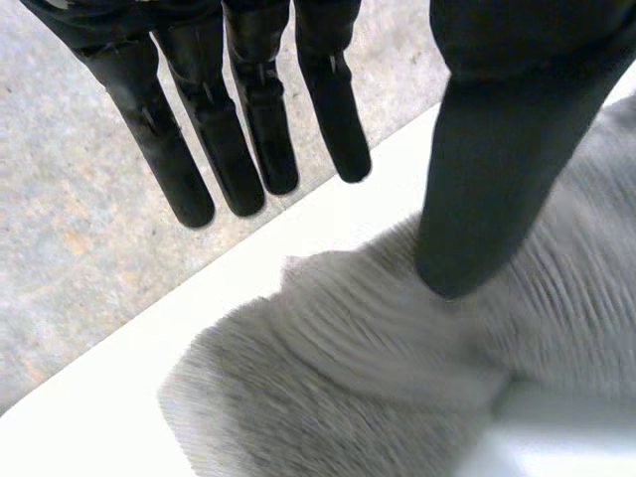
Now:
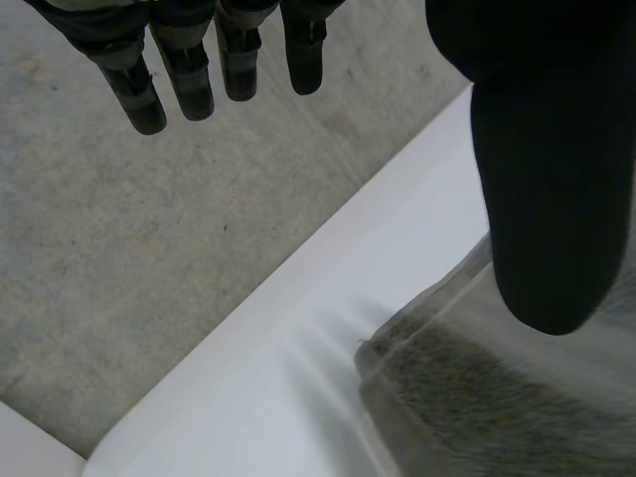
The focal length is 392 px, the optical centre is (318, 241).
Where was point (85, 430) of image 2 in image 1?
out of view
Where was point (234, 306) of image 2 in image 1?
[152, 302]
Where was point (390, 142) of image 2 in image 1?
[313, 176]
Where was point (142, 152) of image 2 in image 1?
[84, 157]
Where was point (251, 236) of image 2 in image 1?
[177, 242]
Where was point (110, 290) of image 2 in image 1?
[37, 275]
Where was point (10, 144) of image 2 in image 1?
out of view
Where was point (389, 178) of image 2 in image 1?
[303, 208]
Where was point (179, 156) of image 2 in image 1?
[118, 165]
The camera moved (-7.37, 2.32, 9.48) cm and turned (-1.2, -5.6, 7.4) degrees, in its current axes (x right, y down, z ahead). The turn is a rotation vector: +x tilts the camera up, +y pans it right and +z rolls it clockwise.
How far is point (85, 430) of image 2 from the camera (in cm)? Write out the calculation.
In image 1: out of view, so can't triangulate
Depth: about 54.0 cm
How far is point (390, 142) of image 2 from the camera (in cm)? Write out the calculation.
In image 1: (313, 176)
Lens distortion: small
With the camera's turn undone = (313, 176) rotated by (1.2, 5.6, -7.4) degrees = (342, 166)
Disparity in x = 342 - 390 = -48 px
Pixels from centre = 342 - 318 = 24 px
Depth = (focal length * move right - pixels from centre * move ahead) / disparity = (392 * (-7.37) - 24 * 9.48) / (-48) = (-2889.04 - 227.52) / (-48) = -3116.56 / (-48) = 64.9 cm
